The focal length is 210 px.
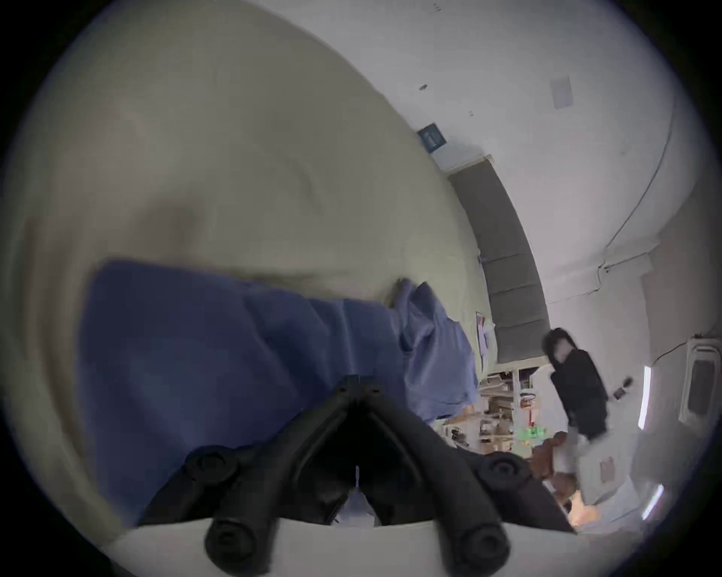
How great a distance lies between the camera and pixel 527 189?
129.1 centimetres

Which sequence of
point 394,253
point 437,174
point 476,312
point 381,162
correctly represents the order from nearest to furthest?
point 394,253 < point 381,162 < point 476,312 < point 437,174

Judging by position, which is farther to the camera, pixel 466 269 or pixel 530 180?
pixel 530 180

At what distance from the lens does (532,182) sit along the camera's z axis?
3.931ft

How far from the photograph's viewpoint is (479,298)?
773 millimetres

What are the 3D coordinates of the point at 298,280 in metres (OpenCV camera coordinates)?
(-0.045, -0.007, 0.148)

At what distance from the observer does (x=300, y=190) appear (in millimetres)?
167

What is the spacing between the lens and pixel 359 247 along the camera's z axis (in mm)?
219

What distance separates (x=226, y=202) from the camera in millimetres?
112

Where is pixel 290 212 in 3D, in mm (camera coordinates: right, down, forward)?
(-56, -60, 154)

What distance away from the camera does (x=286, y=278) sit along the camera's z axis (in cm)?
13.9

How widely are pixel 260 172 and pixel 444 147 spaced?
1289 millimetres

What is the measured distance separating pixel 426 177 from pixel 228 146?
0.647 m

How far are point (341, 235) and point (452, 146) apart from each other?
1.262m

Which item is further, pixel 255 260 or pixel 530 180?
pixel 530 180

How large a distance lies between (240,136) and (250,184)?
0.164 feet

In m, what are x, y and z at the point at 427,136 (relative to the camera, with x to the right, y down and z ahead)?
(0.363, -0.847, 0.950)

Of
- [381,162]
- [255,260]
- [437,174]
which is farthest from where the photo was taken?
[437,174]

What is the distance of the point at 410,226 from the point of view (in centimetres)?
35.7

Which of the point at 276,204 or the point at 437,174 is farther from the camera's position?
the point at 437,174

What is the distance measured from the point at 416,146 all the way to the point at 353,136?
57.2 cm

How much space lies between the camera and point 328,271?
0.174 metres
